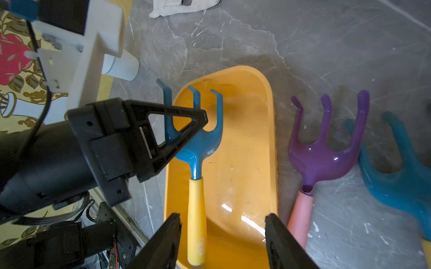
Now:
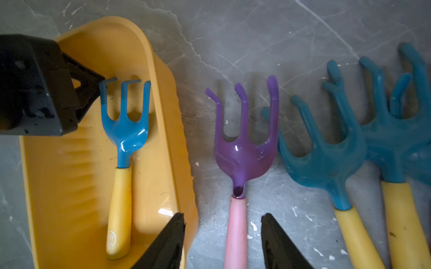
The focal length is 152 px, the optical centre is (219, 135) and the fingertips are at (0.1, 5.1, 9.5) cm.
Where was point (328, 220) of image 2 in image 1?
[411, 251]
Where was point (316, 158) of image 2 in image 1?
[406, 179]
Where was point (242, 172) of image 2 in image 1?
[314, 173]
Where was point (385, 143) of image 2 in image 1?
out of view
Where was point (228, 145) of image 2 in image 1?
[303, 147]
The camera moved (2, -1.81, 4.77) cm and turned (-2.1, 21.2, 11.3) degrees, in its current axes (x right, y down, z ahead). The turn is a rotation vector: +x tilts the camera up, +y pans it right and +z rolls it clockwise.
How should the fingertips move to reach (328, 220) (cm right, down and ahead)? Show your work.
Same point in image 1: (411, 251)
Lens distortion: small
With the camera's turn undone = (411, 251) rotated by (2.1, -21.2, -11.3) degrees = (318, 188)
Disparity in y = 188 − 220 = -32 px
Pixels from centre = 188 − 135 = 53 px
Depth = (focal length × move down − pixels from centre × move ahead) / disparity = (152 × (-1.81) − 53 × 4.77) / (-32) = (-275.12 − 252.81) / (-32) = -527.93 / (-32) = 16.5 cm
Right of the camera ≈ 11.8 cm
Down from the camera ≈ 8.7 cm
From the fingertips = (right, down, depth) − fingertips = (11.8, 8.7, 16.5) − (0.1, 5.1, 9.5) = (11.7, 3.6, 7.0) cm
Would the fingertips close on that exact spot? no
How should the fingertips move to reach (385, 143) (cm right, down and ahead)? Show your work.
Same point in image 1: out of view, so can't triangulate
Depth ≈ 14.0 cm
Right of the camera = (x − centre x) × depth / focal length = (385 − 219) × 14.0 / 152 = 15.3 cm
Down from the camera = (y − centre y) × depth / focal length = (143 − 135) × 14.0 / 152 = 0.7 cm
From the fingertips = (right, down, depth) − fingertips = (15.3, 0.7, 14.0) − (0.1, 5.1, 9.5) = (15.2, -4.4, 4.5) cm
Would the fingertips close on that exact spot? no
